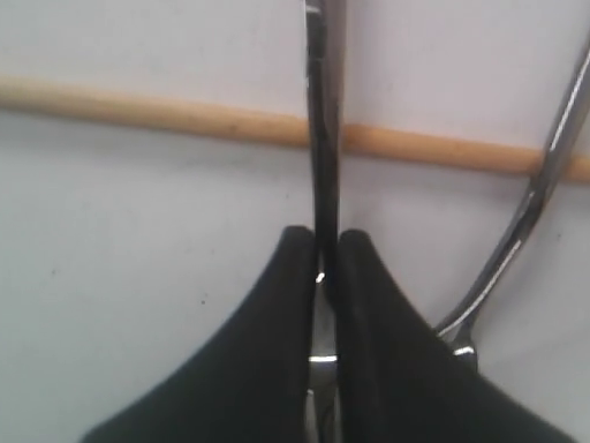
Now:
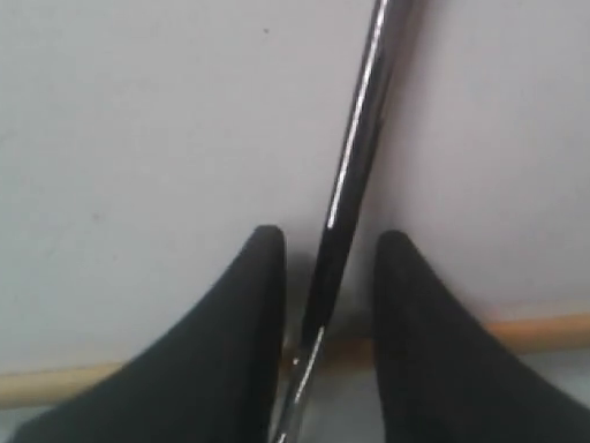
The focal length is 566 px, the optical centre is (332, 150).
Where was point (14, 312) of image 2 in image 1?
out of view
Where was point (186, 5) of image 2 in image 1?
out of view
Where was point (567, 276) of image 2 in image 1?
[523, 138]
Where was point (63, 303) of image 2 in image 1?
[53, 12]
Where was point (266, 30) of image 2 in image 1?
out of view
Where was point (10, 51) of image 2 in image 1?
out of view
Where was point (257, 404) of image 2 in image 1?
on the gripper
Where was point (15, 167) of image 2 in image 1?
out of view
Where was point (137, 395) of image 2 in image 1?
on the gripper
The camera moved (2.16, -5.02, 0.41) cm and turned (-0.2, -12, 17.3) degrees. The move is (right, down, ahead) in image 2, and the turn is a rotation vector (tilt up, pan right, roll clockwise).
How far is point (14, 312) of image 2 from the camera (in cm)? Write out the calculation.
Same point in image 1: out of view, so can't triangulate
Estimated depth ≈ 13.2 cm
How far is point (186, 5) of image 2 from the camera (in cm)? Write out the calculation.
Same point in image 1: out of view, so can't triangulate
Estimated depth ≈ 12.1 cm
